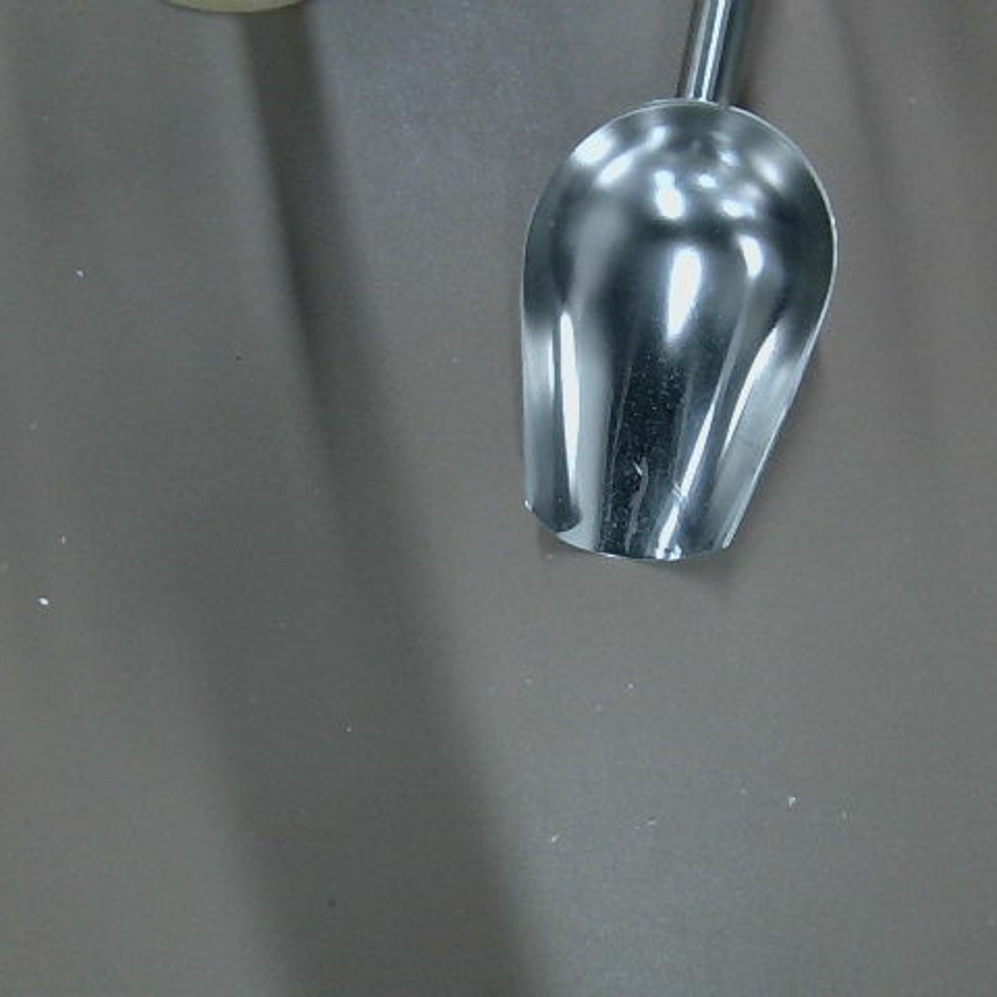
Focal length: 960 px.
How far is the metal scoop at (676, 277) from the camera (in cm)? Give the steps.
Actual size ≈ 10.0 cm
Opposite edges: (527, 248), (828, 308)
Apparent size = sqrt((828 - 527)^2 + (308 - 248)^2) = 307 px
Depth = focal length * actual size / apparent size = 960 * 10.0 / 307 = 31.3 cm
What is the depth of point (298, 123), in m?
0.341
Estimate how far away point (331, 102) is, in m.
0.341
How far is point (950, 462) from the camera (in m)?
0.335
